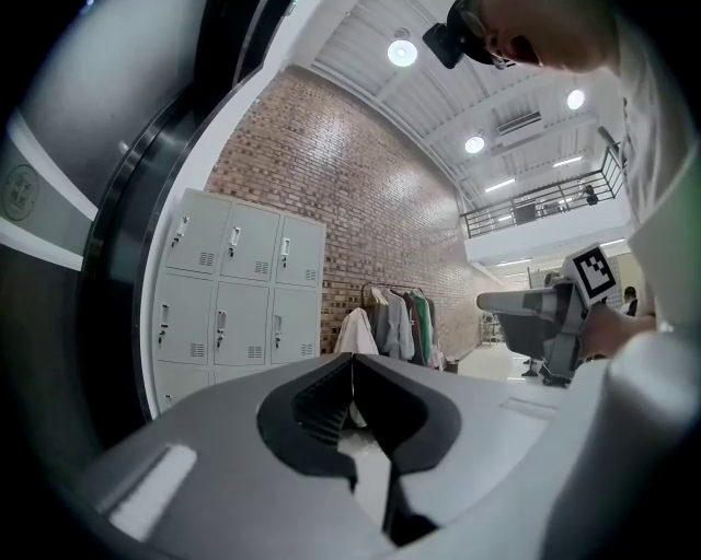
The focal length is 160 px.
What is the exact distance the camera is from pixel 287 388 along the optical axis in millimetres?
63

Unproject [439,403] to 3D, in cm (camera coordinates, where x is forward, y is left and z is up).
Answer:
(5.2, -3.4, -4.9)

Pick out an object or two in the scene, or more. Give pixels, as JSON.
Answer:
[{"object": "lockers", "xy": [237, 294]}]

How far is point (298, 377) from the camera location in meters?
0.074

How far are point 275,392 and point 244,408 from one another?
1.5cm

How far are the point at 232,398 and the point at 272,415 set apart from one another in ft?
0.067

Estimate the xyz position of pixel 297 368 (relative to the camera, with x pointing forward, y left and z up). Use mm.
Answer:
(84, 31, -50)

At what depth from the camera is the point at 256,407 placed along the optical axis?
4.9 cm

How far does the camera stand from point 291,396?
0.058 meters

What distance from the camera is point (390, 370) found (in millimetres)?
83

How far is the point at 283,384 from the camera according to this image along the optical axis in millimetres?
66

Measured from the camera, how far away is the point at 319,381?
2.91 inches

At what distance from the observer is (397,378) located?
0.241 feet
